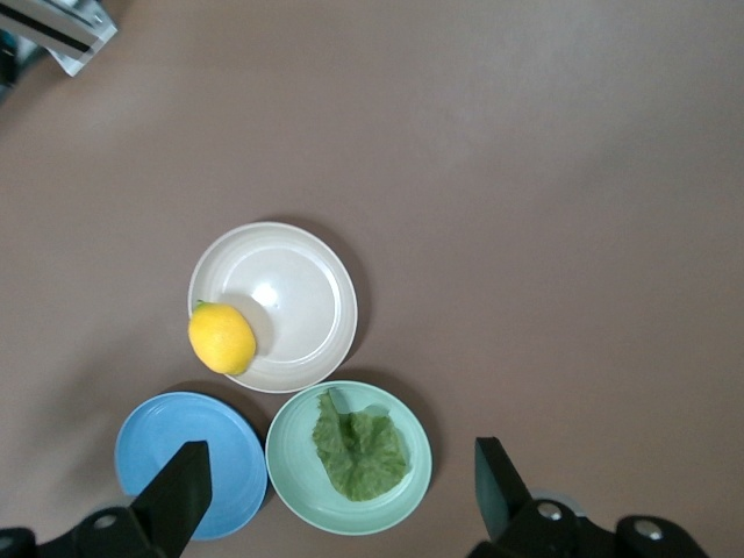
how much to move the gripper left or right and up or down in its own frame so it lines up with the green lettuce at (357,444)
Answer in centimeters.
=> Left by 0.6 centimeters, down by 17.7 centimeters
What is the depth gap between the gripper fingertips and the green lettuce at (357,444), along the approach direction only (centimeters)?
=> 35.2 centimeters
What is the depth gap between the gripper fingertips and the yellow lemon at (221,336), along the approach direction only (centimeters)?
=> 32.2 centimeters
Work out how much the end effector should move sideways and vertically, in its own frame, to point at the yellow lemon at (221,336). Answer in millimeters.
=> Left by 152 millimeters, down by 38 millimeters
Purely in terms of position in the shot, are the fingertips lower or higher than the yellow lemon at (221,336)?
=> Lower
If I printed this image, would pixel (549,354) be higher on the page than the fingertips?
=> Yes
